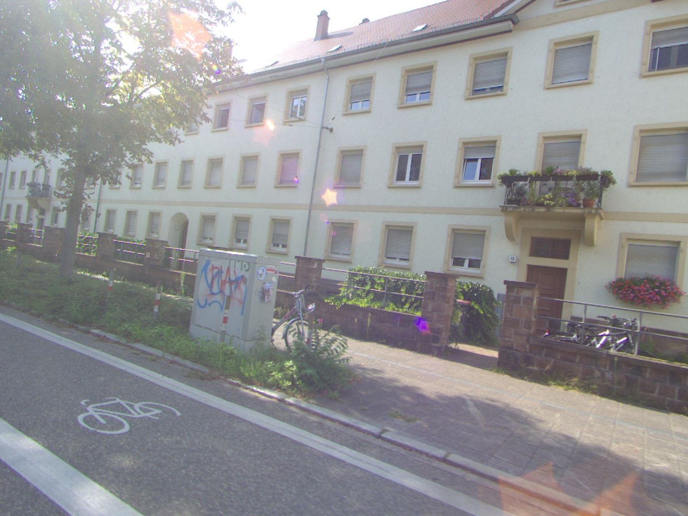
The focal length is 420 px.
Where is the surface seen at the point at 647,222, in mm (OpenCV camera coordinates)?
(8424, -962, 11519)

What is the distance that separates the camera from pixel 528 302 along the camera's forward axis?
752 cm

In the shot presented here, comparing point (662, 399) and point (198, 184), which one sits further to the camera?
point (198, 184)

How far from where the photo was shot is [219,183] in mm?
23017

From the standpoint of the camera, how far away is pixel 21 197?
3961cm

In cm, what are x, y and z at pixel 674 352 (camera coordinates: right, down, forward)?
(871, 240, 1082)

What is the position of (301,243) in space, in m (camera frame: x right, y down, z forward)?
(-1.88, -0.62, 19.04)

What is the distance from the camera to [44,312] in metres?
7.94

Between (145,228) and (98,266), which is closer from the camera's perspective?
(98,266)

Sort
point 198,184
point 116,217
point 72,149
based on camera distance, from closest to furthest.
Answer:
point 72,149, point 198,184, point 116,217

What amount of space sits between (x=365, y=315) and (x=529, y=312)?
352 cm

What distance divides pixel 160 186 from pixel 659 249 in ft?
83.3

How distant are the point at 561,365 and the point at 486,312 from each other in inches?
155

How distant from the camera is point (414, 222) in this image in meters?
15.8

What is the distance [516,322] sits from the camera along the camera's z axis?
761cm

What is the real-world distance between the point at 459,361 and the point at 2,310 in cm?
877

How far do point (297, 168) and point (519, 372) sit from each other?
14.7 m

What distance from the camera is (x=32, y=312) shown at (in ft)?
26.6

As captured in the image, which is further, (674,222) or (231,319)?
(674,222)

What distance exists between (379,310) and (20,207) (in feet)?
142

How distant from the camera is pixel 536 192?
13.3 m

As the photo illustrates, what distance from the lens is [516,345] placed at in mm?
7574

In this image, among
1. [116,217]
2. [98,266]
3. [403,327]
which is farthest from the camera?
[116,217]
